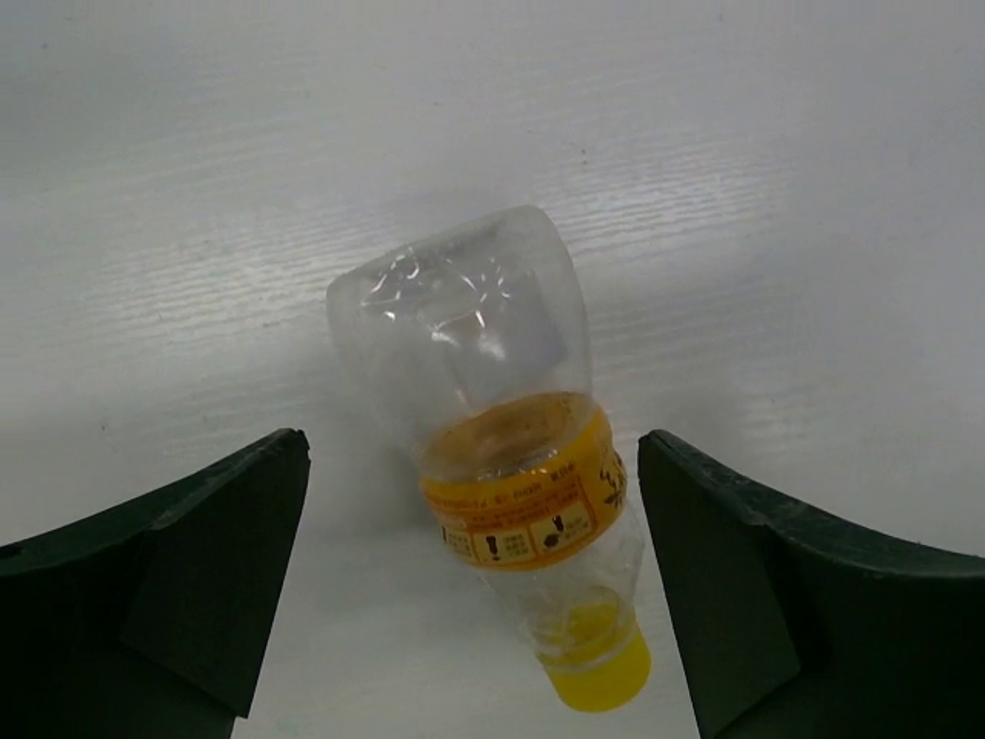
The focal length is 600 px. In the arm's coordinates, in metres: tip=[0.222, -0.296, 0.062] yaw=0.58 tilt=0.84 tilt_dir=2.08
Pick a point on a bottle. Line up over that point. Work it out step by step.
Bottle: pixel (531, 461)
Where the gripper would land: (471, 437)
Error right in the image ~ 0.015 m
Error up in the image ~ -0.005 m
Image right, in the arm's axes = (cos(yaw), sin(yaw)) = (cos(0.58), sin(0.58)) = (0.836, 0.548)
Image up, in the arm's axes = (-sin(yaw), cos(yaw)) = (-0.548, 0.836)
Move = error right * image right + error up * image up = 0.015 * (0.836, 0.548) + (-0.005) * (-0.548, 0.836) = (0.015, 0.004) m
Target = tip + move = (0.222, -0.296) + (0.015, 0.004) = (0.237, -0.292) m
Length of the move = sqrt(0.015**2 + 0.004**2) = 0.016 m
Lined up before the move (within 0.02 m)? 0.016 < 0.02, so yes
